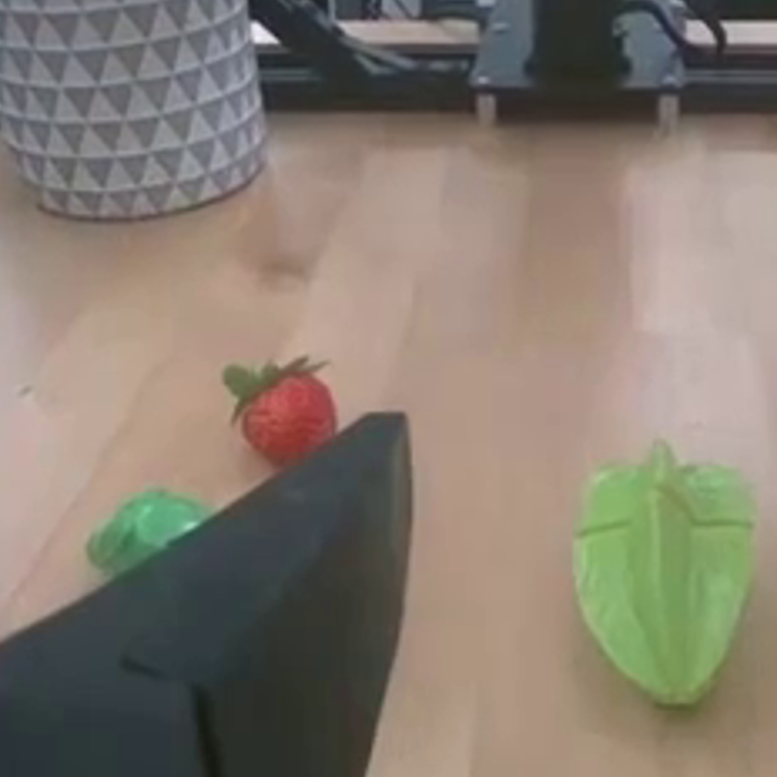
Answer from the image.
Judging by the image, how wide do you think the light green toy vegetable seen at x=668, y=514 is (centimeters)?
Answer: 4.8cm
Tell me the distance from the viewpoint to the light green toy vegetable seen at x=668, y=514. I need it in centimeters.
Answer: 29.6cm
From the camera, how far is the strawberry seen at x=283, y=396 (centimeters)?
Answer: 36.4cm
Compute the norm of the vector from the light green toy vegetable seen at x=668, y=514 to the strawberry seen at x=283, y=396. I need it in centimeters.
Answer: 14.1cm
